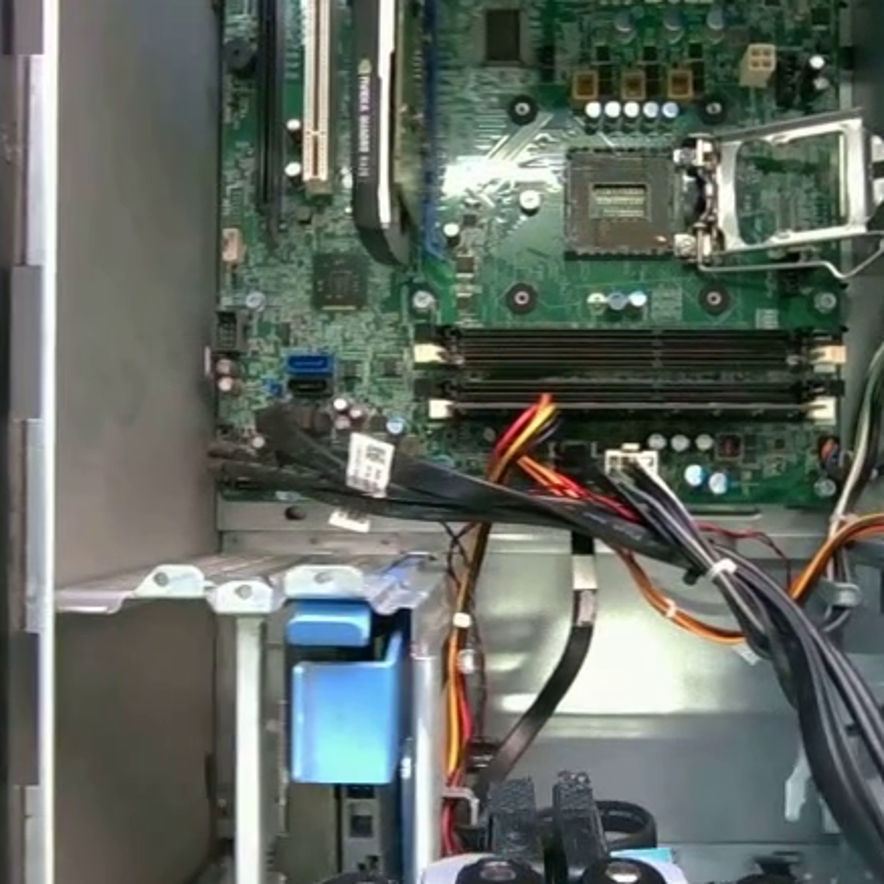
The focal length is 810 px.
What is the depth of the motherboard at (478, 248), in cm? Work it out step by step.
Physical span ≈ 23.6 cm
Endpoints: (221, 248), (838, 248)
Span in the image = 838 − 221 = 617 px
Depth = focal length × physical span / span in the image = 810 × 23.6 / 617 = 31.0 cm
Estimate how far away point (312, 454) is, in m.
0.252
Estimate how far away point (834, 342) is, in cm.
29.7
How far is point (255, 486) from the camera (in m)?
0.310
